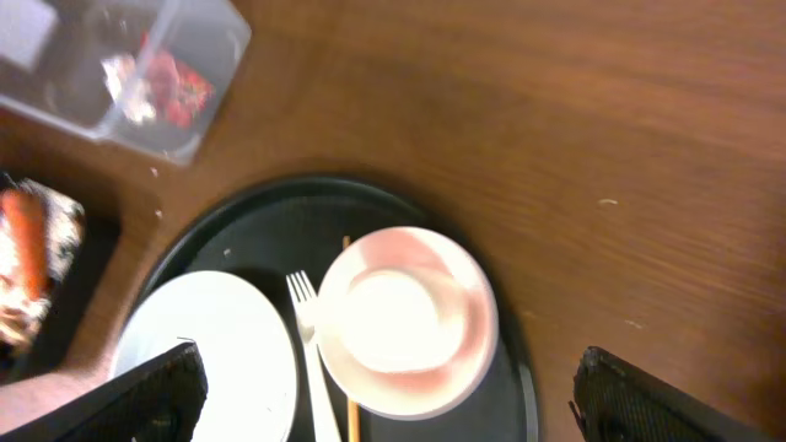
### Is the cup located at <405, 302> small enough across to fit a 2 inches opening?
no

